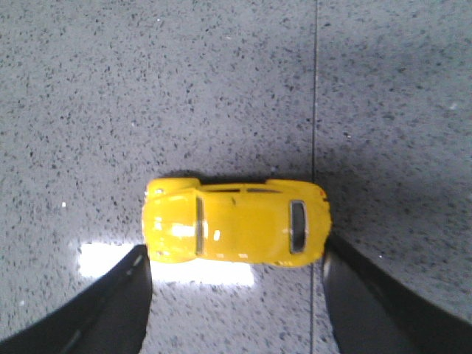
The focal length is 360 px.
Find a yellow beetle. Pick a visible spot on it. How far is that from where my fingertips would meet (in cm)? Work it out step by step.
Where the fingertips would meet: at (243, 268), depth ≈ 11.7 cm
Yellow beetle: at (274, 221), depth ≈ 17.9 cm
Forward = object depth - fingertip depth = 17.9 - 11.7 = 6.2 cm
Right of the fingertips ≈ 1.7 cm
Down from the fingertips ≈ -0.6 cm
Distance = √(forward² + right² + down²) = √(6.2² + 1.7² + (-0.6)²) = 6.5 cm
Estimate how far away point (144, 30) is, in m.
0.23
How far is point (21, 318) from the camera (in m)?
0.22
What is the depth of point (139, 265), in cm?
9.9
